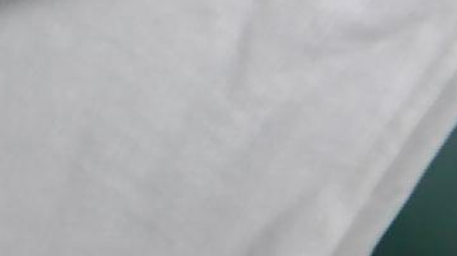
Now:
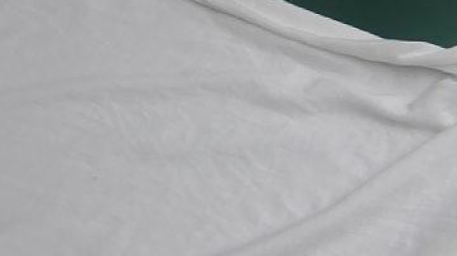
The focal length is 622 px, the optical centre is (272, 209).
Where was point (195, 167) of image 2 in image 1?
out of view
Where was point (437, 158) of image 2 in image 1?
out of view
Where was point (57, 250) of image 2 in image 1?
out of view
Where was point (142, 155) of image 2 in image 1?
out of view
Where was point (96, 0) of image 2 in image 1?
out of view
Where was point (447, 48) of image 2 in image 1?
out of view
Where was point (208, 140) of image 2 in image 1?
out of view
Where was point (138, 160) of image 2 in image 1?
out of view
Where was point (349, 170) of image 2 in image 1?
out of view
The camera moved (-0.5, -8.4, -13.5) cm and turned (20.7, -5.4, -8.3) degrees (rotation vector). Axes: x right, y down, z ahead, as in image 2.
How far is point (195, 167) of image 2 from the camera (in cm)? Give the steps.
Match in image 1: out of view, so can't triangulate
Depth ≈ 41.8 cm
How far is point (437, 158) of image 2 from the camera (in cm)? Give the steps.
Match in image 1: out of view, so can't triangulate
Depth ≈ 38.6 cm
